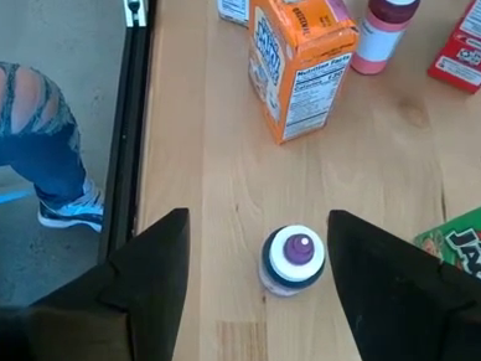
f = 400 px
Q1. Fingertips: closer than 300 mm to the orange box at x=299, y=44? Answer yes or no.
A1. yes

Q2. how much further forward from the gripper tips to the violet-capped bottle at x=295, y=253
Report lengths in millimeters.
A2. 74 mm

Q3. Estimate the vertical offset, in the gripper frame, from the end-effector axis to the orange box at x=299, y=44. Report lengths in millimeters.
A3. 37 mm up

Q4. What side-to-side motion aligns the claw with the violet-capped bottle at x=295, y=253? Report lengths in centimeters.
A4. 2.4 cm right

